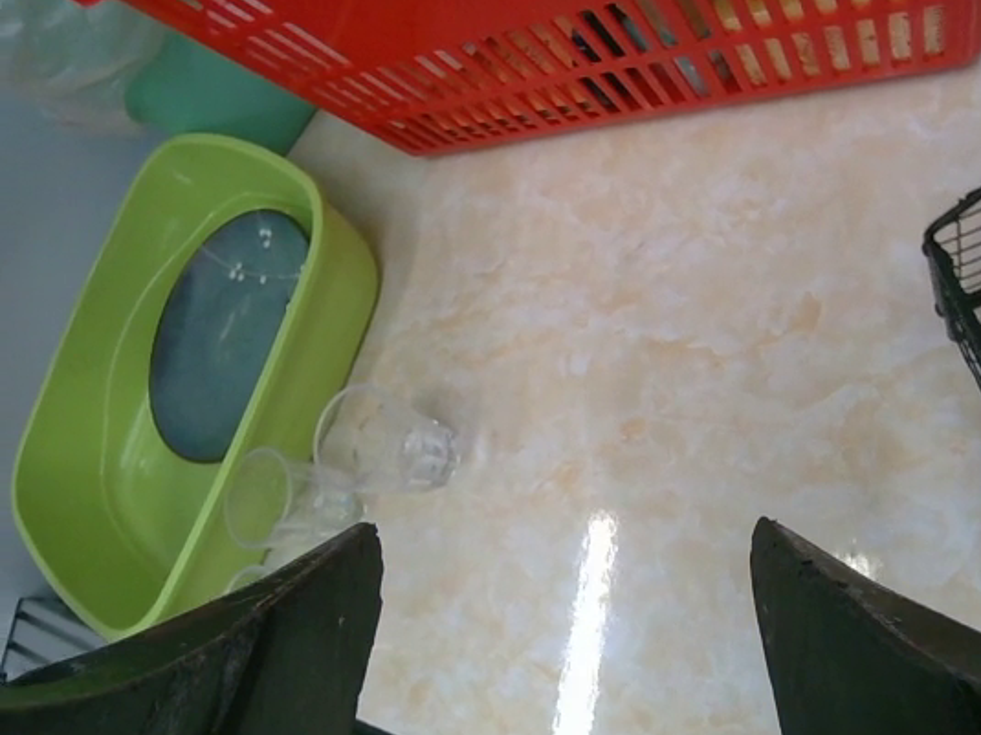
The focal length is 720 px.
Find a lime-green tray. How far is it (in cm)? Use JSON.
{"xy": [120, 517], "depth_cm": 62.7}
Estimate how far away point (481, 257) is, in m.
0.490
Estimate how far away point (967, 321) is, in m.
0.225
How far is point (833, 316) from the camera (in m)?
0.363
